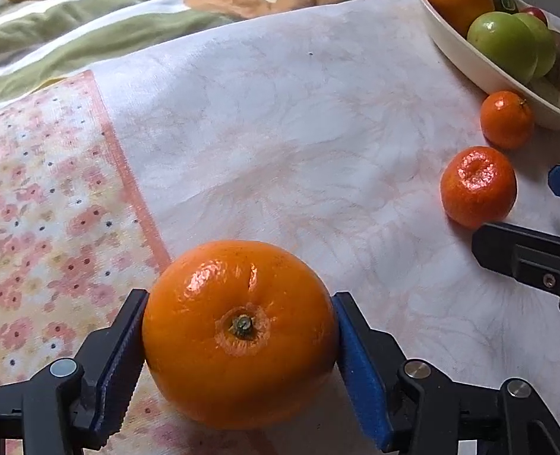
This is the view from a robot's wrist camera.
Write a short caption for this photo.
Gripper closing around a citrus fruit
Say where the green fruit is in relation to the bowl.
The green fruit is in the white bowl.
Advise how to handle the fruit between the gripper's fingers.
Grip gently to avoid bruising it
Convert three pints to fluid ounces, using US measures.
Three US pints equal 48 US fluid ounces.
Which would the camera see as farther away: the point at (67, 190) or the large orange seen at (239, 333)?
the point at (67, 190)
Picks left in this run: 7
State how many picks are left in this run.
There are 7 picks left in this run.
